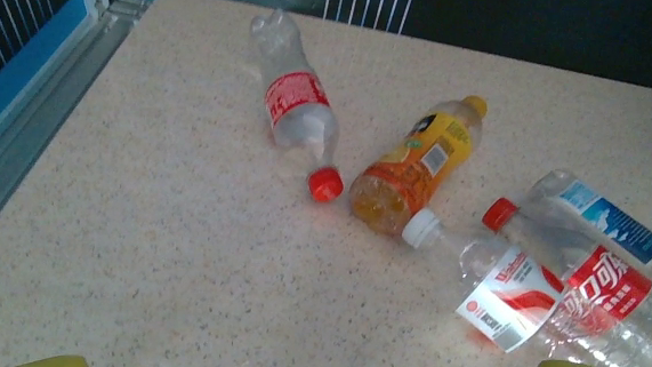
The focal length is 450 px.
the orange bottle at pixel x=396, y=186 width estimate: 4.9 centimeters.
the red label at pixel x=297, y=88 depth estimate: 42.8 centimeters.
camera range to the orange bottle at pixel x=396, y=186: 36.4 centimeters.
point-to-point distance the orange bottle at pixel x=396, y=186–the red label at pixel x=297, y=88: 14.4 centimeters.
